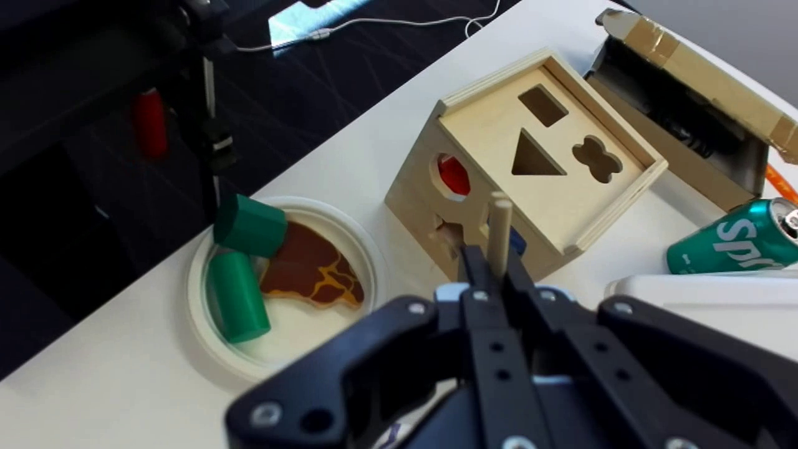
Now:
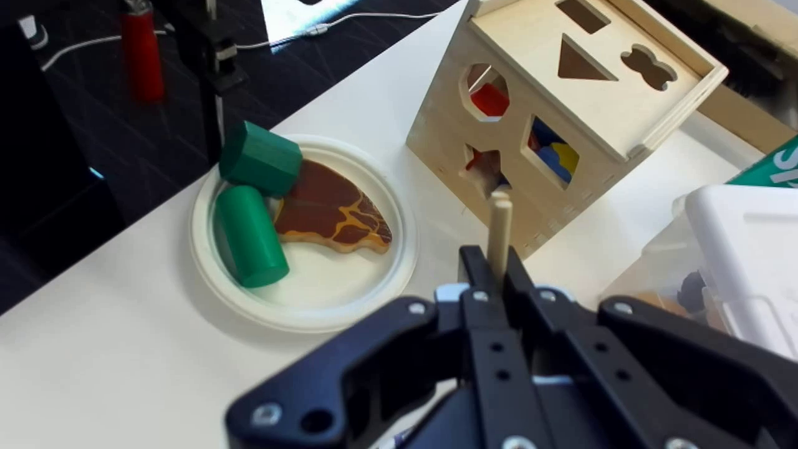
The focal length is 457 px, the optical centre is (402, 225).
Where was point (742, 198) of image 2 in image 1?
[663, 289]
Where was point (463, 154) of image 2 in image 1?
[433, 220]
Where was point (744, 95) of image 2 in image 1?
[705, 155]
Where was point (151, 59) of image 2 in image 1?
[157, 126]
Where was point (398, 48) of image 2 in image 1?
[384, 105]
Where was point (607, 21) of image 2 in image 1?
[565, 111]
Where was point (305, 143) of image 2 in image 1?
[291, 205]
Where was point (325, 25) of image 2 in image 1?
[328, 30]
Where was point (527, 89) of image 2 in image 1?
[483, 182]
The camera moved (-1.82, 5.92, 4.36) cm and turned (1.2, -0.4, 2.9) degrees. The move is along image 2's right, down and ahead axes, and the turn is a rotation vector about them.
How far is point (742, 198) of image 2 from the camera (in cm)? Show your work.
Match in image 1: (663, 289)
Lens distortion: small
Corrected for the turn = (663, 289) rotated by (-1.2, 0.4, -2.9) degrees = (671, 286)
Parallax in y = 286 - 198 = 88 px
Pixels from centre = 286 - 225 = 61 px
Depth = (focal length * move down - pixels from centre * move ahead) / parallax = (457 * 5.92 - 61 * 4.36) / 88 = (2705.44 - 265.96) / 88 = 2439.48 / 88 = 27.7 cm
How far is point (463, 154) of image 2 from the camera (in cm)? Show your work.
Match in image 1: (433, 220)
Lens distortion: small
Corrected for the turn = (433, 220) rotated by (-1.2, 0.4, -2.9) degrees = (436, 228)
Parallax in y = 228 - 154 = 74 px
Pixels from centre = 228 - 225 = 3 px
Depth = (focal length * move down - pixels from centre * move ahead) / parallax = (457 * 5.92 - 3 * 4.36) / 74 = (2705.44 - 13.08) / 74 = 2692.36 / 74 = 36.4 cm
